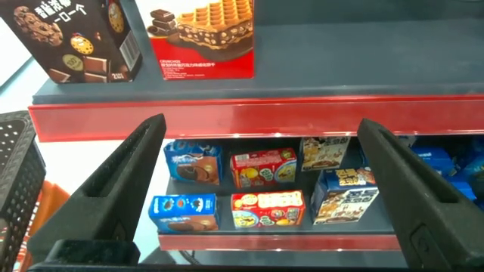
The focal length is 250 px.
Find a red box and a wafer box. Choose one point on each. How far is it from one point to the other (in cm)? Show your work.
Red box: pixel (261, 208), depth ~ 49.5 cm
Wafer box: pixel (199, 29), depth ~ 21.7 cm
Offset in the image plane ~ 24.8 cm
Depth offset = 49.5 - 21.7 = 27.8 cm
Straight-line distance = sqrt(offset in the image plane**2 + depth offset**2) = sqrt(24.8**2 + 27.8**2) = 37.3 cm
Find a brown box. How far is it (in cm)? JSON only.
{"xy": [74, 33], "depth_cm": 22.0}
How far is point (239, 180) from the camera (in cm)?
59.2
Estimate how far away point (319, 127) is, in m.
0.248
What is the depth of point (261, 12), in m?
0.334
